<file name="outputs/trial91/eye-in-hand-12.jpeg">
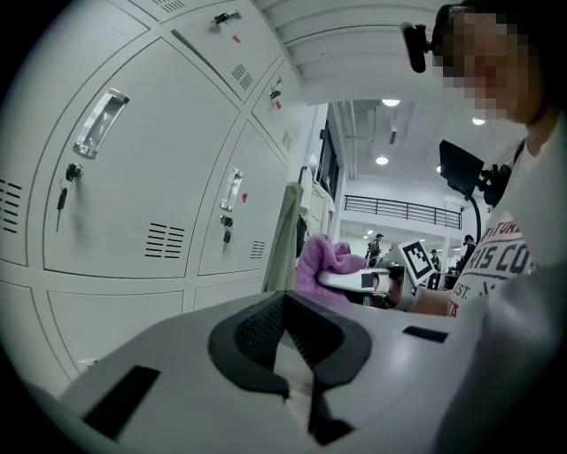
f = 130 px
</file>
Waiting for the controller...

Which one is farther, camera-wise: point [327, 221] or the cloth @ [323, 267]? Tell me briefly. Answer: Point [327, 221] sits farther back.
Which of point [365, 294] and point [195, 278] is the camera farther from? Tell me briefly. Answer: That's point [195, 278].
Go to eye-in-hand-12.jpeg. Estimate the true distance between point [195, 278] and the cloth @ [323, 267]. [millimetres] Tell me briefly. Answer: Roughly 280 millimeters in a straight line.
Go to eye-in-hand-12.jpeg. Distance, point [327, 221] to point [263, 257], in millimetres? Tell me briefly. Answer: 991 millimeters or so.
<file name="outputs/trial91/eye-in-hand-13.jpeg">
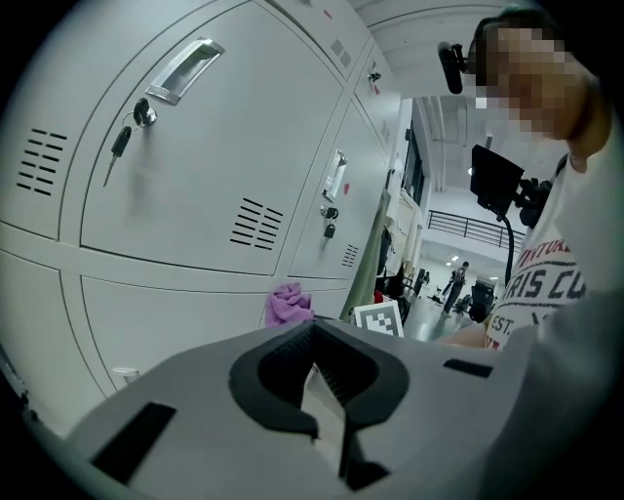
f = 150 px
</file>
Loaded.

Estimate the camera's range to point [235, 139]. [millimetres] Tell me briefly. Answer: Its depth is about 144 millimeters.
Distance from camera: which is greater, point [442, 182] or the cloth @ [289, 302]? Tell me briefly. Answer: Point [442, 182] is further.
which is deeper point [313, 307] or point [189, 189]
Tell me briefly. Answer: point [313, 307]
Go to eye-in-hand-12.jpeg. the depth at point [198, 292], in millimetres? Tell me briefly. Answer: That's 270 millimeters.
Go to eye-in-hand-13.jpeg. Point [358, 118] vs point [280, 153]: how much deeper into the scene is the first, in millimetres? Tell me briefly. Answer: My estimate is 97 millimeters.
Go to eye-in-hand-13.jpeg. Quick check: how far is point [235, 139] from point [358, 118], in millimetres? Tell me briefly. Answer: About 318 millimeters.
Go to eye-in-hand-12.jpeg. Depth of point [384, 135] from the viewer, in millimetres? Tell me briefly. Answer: Roughly 3500 millimeters from the viewpoint.
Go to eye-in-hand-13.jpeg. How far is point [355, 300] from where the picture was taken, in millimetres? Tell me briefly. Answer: 875 millimeters or so.
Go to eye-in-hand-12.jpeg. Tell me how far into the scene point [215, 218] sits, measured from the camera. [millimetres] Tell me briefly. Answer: Close to 294 millimeters.
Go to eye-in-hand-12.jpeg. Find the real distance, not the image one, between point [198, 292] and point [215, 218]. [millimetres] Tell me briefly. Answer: roughly 183 millimeters
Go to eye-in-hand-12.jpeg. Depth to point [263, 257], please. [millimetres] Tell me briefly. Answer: It's about 500 millimeters away.
